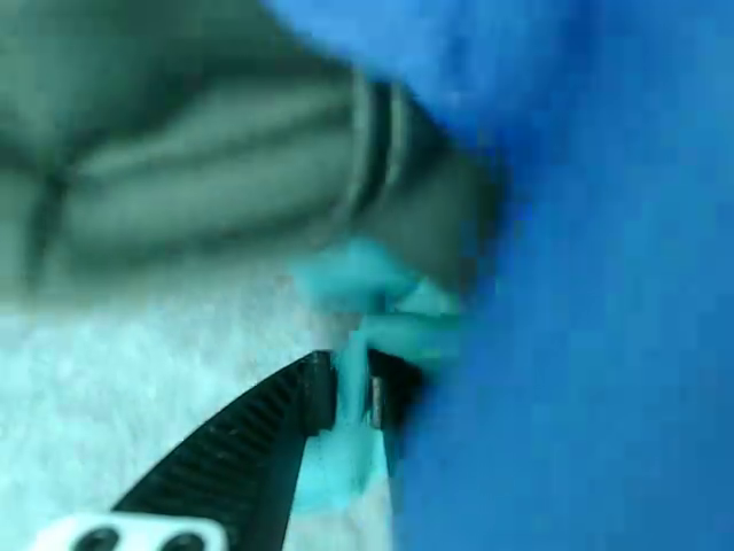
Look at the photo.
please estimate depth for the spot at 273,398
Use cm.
10.9 cm.

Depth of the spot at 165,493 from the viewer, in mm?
82 mm.

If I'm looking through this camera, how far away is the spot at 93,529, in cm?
7.1 cm.

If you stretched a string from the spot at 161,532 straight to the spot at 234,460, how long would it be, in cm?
2.1 cm.

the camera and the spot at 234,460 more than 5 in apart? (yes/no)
No.

